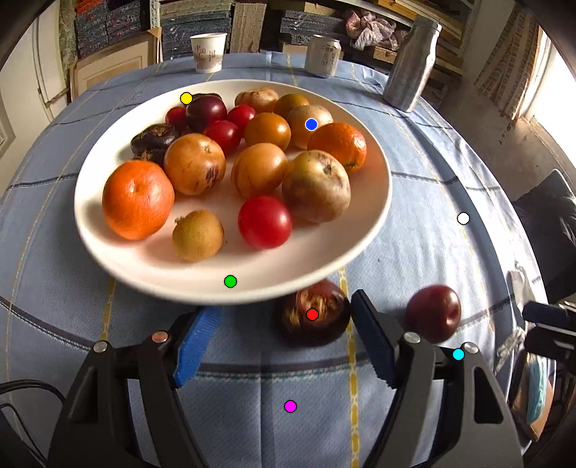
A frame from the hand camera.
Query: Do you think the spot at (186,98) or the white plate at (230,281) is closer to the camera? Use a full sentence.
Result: Of the spot at (186,98) and the white plate at (230,281), the lower depth value goes to the white plate at (230,281).
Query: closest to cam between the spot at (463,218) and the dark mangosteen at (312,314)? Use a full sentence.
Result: Comparing the spot at (463,218) with the dark mangosteen at (312,314), the nearer to the camera is the dark mangosteen at (312,314).
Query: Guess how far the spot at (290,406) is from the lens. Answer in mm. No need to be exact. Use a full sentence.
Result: In camera coordinates, the spot at (290,406) has a depth of 96mm.
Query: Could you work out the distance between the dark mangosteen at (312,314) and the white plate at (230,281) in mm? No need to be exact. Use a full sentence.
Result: Measured point to point, the dark mangosteen at (312,314) and the white plate at (230,281) are 45mm apart.
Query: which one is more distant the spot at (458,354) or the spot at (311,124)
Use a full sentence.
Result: For the spot at (458,354) versus the spot at (311,124), the deeper object is the spot at (311,124).
